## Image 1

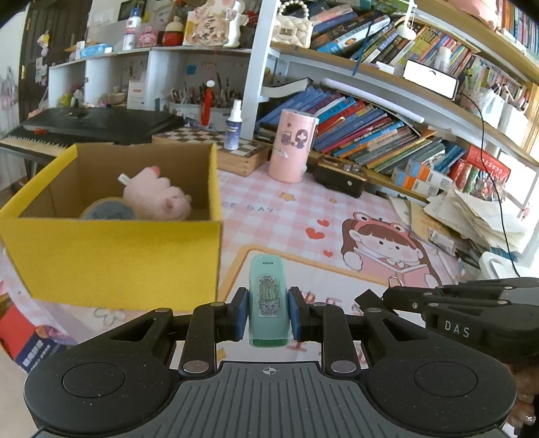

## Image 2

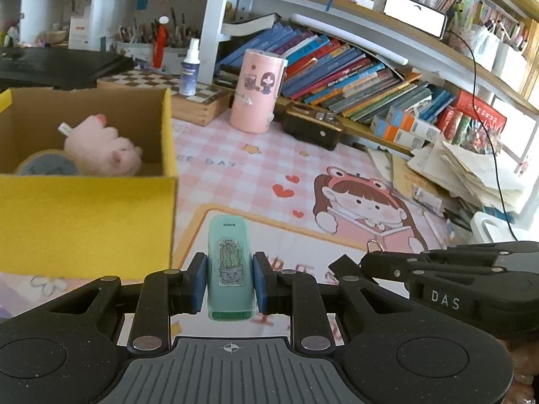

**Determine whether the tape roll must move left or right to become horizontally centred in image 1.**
right

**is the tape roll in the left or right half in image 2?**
left

